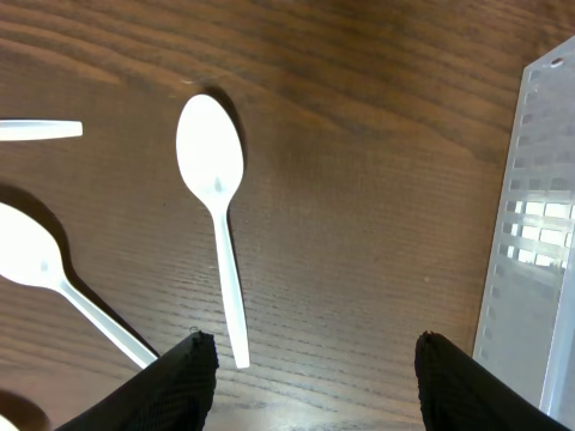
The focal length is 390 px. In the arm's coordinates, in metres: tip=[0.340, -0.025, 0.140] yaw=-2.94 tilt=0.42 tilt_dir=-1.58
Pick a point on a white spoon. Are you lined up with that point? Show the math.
White spoon: pixel (209, 151)
Going straight down, the gripper lands at: (288, 257)
Error right in the image ≈ -0.047 m
Error up in the image ≈ 0.065 m
Image right, in the arm's axes = (cos(yaw), sin(yaw)) = (cos(-2.94), sin(-2.94)) = (-0.980, -0.200)
Image up, in the arm's axes = (-sin(yaw), cos(yaw)) = (0.200, -0.980)
Move = error right * image right + error up * image up = -0.047 * (-0.980, -0.200) + 0.065 * (0.200, -0.980) = (0.059, -0.054) m
New position = tip + move = (0.340, -0.025) + (0.059, -0.054) = (0.399, -0.079) m
Distance to move = sqrt(0.059^2 + (-0.054)^2) = 0.080 m
Lined up (within 0.02 m)? 0.080 >= 0.02, so no
